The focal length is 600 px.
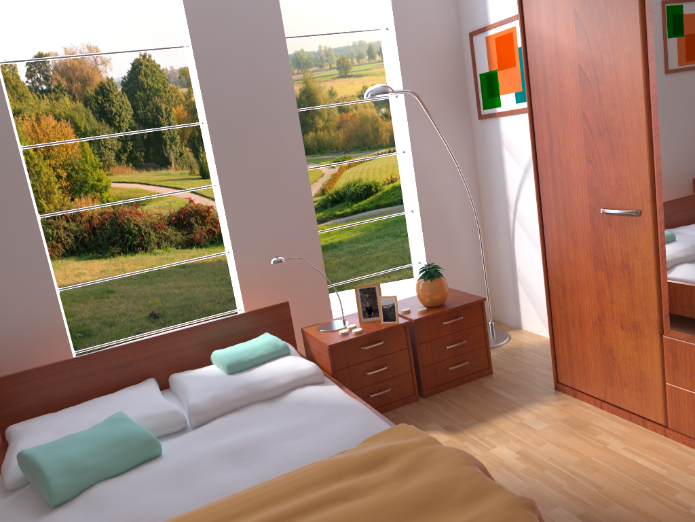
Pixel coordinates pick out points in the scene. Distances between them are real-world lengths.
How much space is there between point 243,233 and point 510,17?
6.14 feet

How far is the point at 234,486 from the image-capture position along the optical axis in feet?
6.37

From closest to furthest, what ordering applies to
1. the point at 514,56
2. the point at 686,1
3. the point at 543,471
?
the point at 686,1, the point at 543,471, the point at 514,56

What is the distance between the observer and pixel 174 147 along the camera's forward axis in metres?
5.09

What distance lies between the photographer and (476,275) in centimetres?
397

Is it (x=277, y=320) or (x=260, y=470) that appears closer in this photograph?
(x=260, y=470)

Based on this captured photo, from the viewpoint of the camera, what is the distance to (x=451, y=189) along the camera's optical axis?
3817 millimetres

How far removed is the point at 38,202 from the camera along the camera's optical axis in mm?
4687

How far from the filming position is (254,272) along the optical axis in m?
3.35

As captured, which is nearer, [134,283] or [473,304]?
[473,304]

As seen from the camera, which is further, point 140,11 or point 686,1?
point 140,11

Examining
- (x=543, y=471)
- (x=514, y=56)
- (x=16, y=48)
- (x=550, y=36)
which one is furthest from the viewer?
(x=16, y=48)

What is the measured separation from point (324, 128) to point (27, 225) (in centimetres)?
302

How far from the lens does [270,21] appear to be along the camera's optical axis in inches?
127

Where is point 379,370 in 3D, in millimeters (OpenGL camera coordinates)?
(153, -533, -2927)

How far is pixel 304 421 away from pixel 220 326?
35.2 inches

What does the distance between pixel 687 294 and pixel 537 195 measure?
0.80 meters

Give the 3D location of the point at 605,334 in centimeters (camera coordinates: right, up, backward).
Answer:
(110, -31, -256)

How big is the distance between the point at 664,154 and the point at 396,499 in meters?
1.49

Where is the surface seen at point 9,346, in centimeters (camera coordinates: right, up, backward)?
(-163, -41, -290)

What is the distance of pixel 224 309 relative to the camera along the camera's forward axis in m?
5.42

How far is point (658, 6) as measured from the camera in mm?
2008

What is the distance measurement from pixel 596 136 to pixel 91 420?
234 cm
